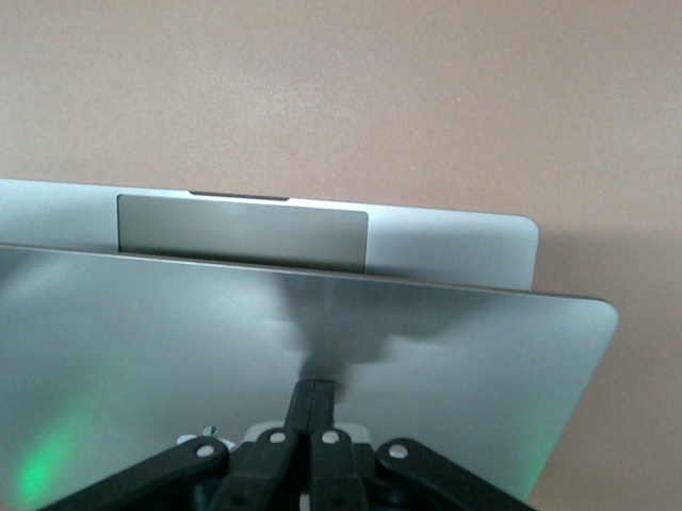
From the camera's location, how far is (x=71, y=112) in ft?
0.729

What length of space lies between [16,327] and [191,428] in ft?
0.274

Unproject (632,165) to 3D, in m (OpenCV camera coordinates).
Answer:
(0.143, -0.045, 0.202)

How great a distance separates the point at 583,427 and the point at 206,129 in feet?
0.860

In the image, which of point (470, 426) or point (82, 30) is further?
point (82, 30)

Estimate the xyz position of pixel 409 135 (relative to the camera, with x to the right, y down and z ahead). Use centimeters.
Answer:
(3.3, -6.2, 20.9)

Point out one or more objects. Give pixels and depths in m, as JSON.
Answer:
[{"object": "trackpad", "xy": [243, 231], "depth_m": 0.217}]

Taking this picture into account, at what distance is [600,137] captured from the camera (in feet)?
0.659

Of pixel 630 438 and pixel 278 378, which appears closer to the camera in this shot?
pixel 278 378

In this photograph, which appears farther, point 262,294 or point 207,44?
point 207,44

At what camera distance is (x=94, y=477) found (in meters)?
0.191

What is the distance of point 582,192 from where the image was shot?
0.675 ft

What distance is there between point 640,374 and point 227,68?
27.1 centimetres

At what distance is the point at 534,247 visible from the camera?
204mm

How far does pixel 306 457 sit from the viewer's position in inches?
4.89

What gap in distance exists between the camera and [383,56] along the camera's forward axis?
20.4cm

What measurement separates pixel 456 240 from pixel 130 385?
0.163m

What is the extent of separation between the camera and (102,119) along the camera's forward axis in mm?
221
